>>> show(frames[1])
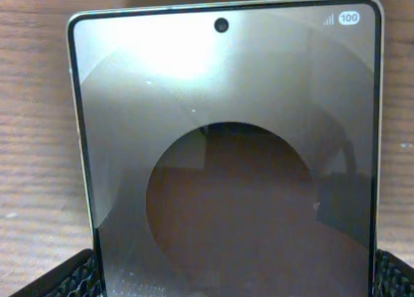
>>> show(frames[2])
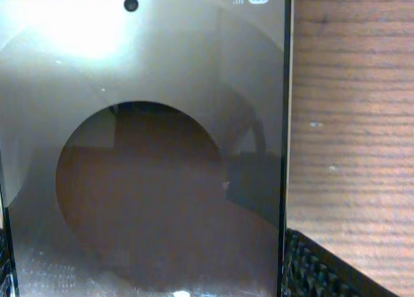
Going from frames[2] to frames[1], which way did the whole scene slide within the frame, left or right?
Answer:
right
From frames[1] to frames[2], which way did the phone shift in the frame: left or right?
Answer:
left
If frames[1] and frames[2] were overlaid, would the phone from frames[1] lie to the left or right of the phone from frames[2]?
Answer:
right
